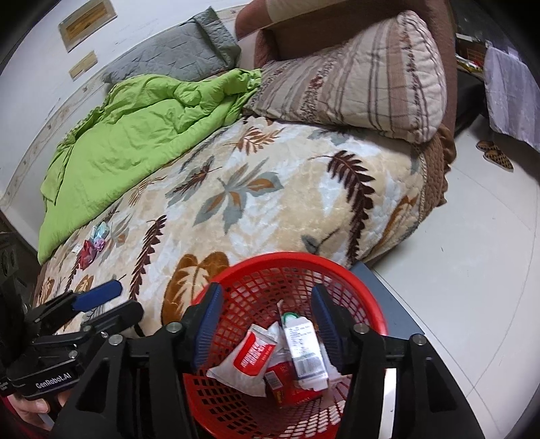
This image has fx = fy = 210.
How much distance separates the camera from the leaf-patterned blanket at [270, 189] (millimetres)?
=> 315 millimetres
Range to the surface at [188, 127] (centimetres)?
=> 64.5 centimetres
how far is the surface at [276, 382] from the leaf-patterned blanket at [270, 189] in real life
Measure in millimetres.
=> 289 millimetres
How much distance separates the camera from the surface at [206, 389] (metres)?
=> 0.176 metres
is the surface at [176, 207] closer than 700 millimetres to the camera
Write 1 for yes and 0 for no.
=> 1
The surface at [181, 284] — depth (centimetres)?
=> 26.0 centimetres
